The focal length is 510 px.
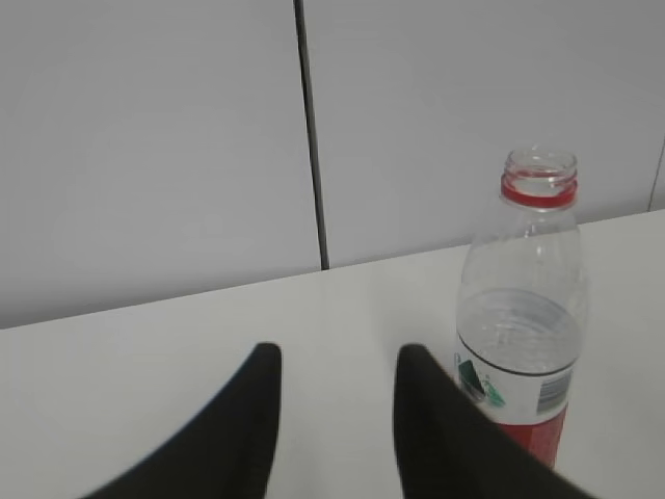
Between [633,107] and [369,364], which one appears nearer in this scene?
[369,364]

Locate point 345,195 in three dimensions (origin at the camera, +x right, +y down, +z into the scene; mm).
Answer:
(10, -41, 532)

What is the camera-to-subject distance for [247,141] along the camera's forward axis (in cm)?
48.4

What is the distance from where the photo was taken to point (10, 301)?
0.519 metres

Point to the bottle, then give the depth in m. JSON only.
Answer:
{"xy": [521, 322], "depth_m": 0.261}

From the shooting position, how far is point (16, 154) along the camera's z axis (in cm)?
44.7

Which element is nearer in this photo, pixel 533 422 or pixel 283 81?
pixel 533 422

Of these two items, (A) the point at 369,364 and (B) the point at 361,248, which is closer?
(A) the point at 369,364

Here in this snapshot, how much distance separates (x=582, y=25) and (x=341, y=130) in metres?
0.256

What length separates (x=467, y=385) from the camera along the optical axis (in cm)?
29.7

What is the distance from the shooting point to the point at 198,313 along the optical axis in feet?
1.662

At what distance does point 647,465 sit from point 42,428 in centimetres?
41.9

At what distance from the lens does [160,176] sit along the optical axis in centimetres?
48.4

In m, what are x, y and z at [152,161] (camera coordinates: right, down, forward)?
(-0.170, -0.068, 0.475)

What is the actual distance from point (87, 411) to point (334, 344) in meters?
0.201

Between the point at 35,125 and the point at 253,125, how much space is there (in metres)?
0.182

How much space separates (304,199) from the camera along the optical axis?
1.728ft

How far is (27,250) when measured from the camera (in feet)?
1.624
